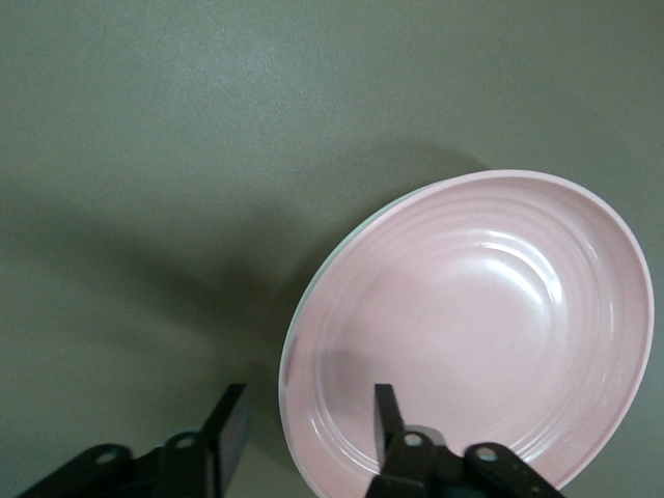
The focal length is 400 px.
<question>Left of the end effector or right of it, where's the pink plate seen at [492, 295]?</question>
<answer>I'm going with right.</answer>
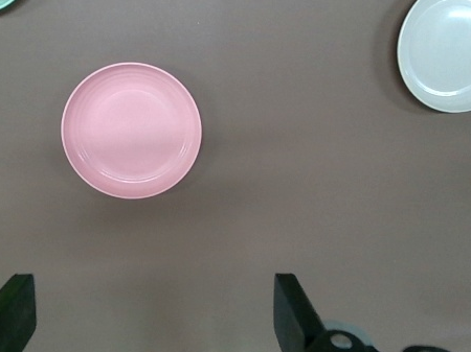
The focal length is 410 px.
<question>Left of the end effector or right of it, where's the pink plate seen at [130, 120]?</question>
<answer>I'm going with left.</answer>
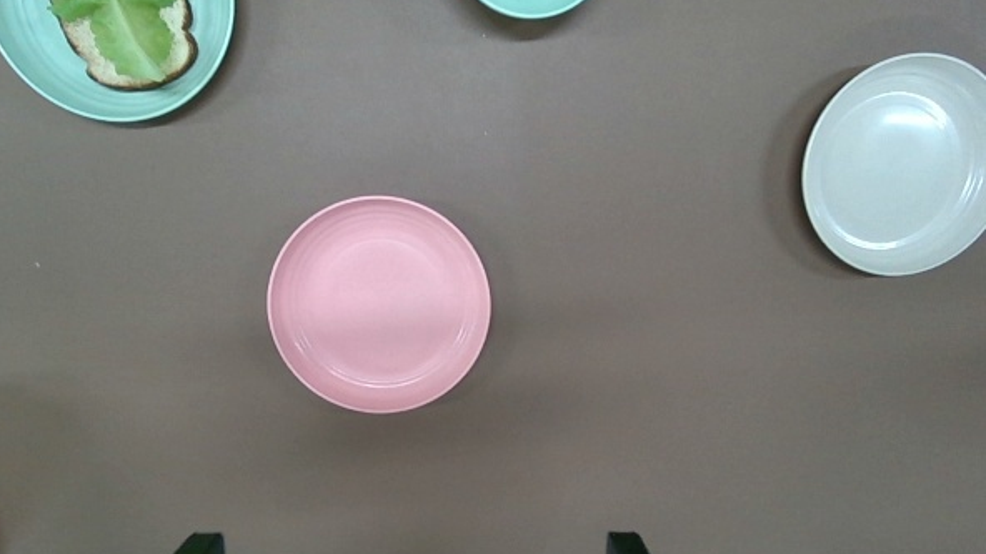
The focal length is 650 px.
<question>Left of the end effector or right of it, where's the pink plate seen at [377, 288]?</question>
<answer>I'm going with left.</answer>
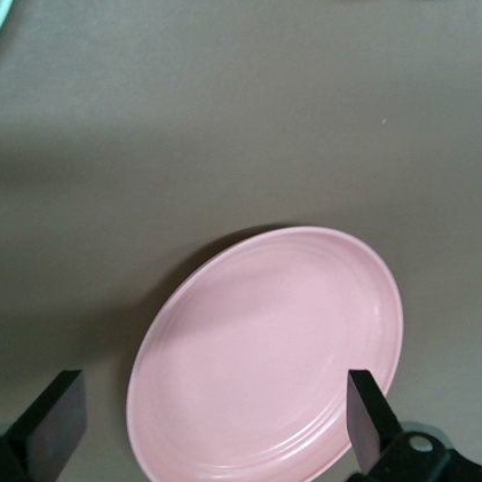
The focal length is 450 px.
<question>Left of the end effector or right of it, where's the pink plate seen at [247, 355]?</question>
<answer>I'm going with right.</answer>
